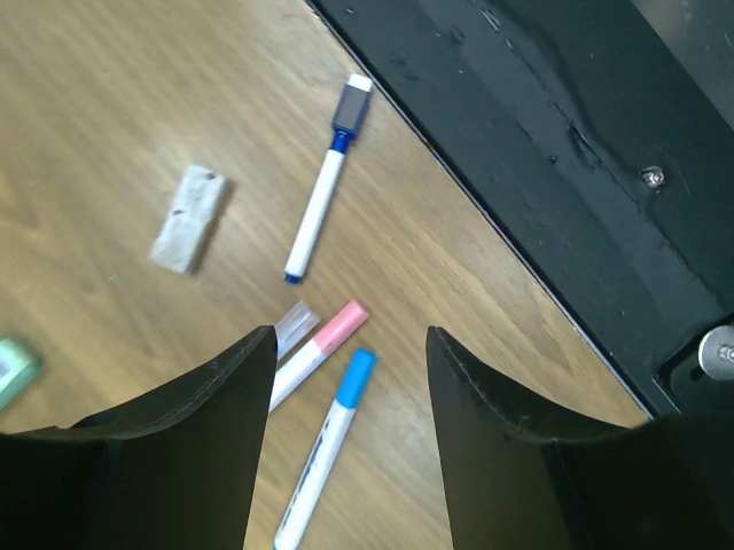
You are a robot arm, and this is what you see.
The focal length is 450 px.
fingertips → the white marker at pixel (358, 91) = 5 inches.
